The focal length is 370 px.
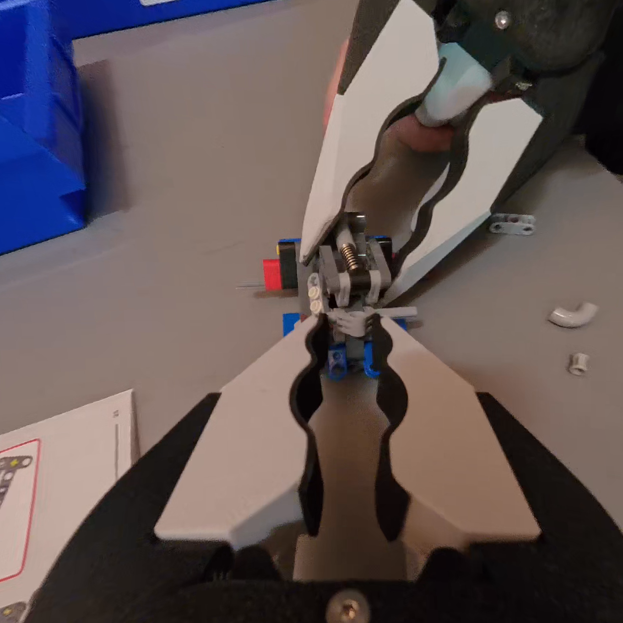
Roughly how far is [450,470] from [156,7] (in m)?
0.57

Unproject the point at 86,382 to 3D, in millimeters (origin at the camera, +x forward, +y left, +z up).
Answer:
(197, 111, -39)

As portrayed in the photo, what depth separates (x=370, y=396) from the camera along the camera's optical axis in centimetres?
16.5

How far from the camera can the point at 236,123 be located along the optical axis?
30.2 cm

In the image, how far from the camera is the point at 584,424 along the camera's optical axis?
13.9 centimetres

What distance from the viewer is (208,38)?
382 millimetres

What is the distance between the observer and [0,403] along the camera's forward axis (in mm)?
200

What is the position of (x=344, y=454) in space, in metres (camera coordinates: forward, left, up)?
(0.152, -0.016, -0.064)

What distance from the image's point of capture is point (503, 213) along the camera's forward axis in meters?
0.20

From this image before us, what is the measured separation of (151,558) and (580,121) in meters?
0.29

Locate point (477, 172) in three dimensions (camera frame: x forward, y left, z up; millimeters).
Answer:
(155, -71, 56)

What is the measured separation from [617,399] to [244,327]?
0.18m

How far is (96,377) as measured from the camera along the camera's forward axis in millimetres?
198

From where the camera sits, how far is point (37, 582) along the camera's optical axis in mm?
140

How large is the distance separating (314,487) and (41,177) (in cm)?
23.6

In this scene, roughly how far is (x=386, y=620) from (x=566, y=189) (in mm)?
248

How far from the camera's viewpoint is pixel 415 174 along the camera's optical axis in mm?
242
